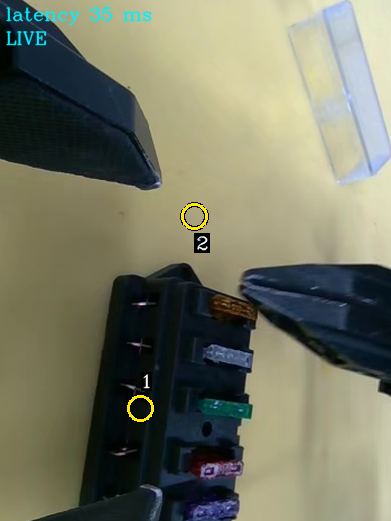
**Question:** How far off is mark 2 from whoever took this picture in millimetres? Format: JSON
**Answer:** {"estimate_mm": 182}

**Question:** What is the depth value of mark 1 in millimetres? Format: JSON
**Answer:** {"estimate_mm": 133}

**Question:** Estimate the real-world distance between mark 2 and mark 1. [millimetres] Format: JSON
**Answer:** {"estimate_mm": 82}

